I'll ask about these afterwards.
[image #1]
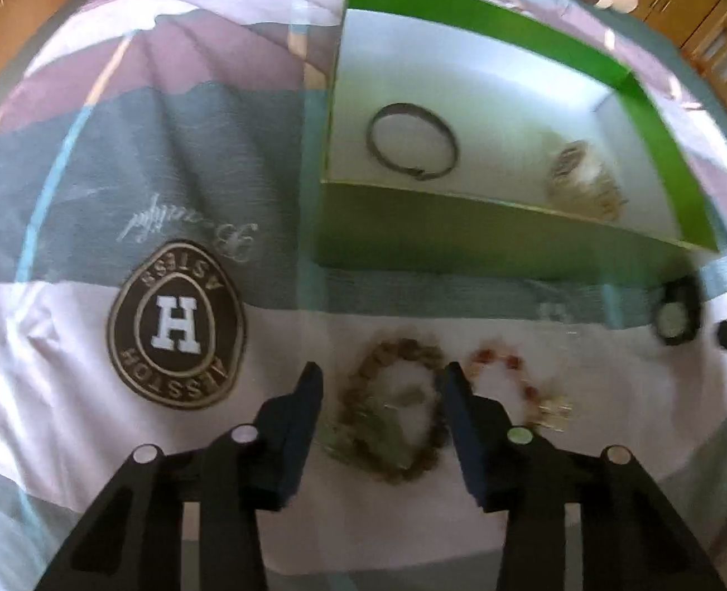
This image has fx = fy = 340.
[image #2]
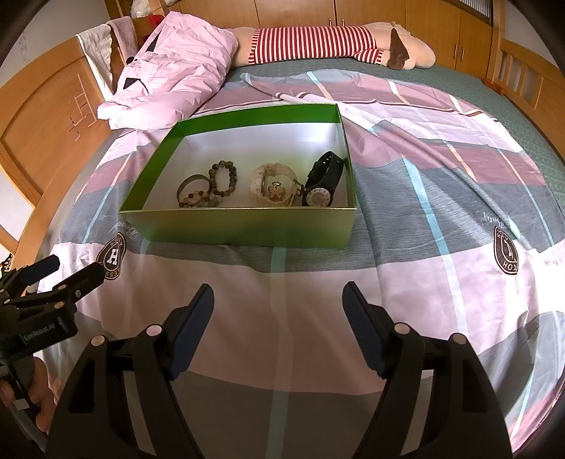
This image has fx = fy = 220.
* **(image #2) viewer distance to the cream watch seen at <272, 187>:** 0.25 m.
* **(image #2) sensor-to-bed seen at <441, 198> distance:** 0.24 m.
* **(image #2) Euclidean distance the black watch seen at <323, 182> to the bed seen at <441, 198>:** 0.18 m.
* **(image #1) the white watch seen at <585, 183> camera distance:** 0.18 m.
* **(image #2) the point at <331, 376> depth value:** 0.16 m.
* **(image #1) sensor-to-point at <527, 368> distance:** 0.17 m.
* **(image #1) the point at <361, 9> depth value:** 0.19 m.
